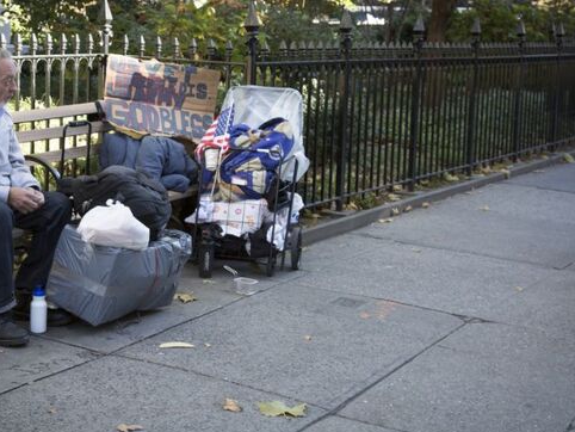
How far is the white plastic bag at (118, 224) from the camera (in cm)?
561.3
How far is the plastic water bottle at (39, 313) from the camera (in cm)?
564.5
